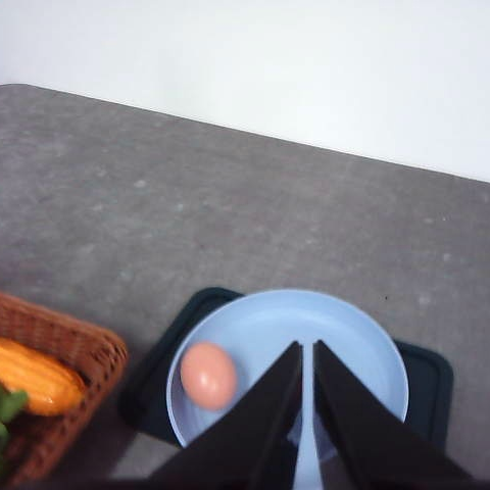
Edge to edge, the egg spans 1.8 inches.
